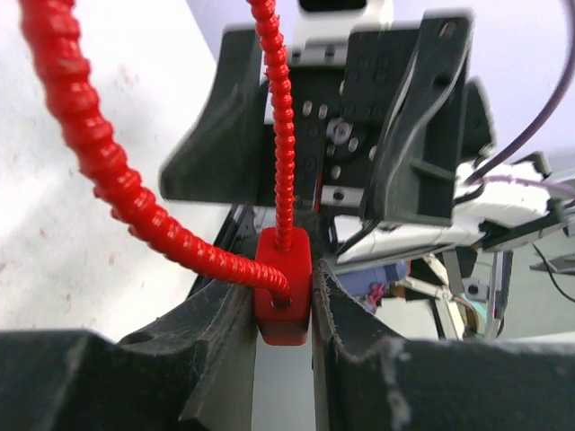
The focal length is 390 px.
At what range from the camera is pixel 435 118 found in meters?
0.184

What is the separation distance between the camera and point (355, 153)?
0.697 feet

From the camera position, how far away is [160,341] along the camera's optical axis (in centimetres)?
7.0

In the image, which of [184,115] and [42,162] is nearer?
[42,162]

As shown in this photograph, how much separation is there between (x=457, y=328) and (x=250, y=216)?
2.600 metres

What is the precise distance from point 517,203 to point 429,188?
0.300 m

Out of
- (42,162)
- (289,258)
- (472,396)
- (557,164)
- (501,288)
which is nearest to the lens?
(472,396)

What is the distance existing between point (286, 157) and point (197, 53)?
0.570 meters

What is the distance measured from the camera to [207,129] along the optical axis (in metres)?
0.170

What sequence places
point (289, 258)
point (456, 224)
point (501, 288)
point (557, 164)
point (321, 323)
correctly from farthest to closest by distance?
point (557, 164)
point (501, 288)
point (456, 224)
point (289, 258)
point (321, 323)

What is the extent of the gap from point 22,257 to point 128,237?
0.105 metres

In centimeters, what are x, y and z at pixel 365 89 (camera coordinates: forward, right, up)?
(20.2, 4.1, 6.6)

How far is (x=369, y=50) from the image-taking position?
0.203m

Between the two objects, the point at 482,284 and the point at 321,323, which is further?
the point at 482,284

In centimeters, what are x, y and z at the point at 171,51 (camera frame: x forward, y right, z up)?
(53.5, -15.9, 22.4)

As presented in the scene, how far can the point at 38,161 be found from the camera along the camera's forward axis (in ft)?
0.996

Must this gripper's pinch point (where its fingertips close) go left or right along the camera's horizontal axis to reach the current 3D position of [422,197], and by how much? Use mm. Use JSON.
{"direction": "right", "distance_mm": 65}

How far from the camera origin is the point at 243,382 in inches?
4.47

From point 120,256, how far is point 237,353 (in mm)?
293

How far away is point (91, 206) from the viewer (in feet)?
1.116

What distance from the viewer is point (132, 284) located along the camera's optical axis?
0.363 m

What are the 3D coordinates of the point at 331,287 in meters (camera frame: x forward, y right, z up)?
(0.108, 0.012, -0.020)

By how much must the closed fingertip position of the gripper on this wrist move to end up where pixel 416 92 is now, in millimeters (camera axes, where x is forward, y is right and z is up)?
(13, 56, 70)

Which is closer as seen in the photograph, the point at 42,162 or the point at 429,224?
the point at 429,224

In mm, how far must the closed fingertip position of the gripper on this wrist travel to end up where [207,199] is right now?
49

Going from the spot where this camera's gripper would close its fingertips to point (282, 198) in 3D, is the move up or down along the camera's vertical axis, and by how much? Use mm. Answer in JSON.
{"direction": "up", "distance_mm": 24}

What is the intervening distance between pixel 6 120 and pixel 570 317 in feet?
9.851
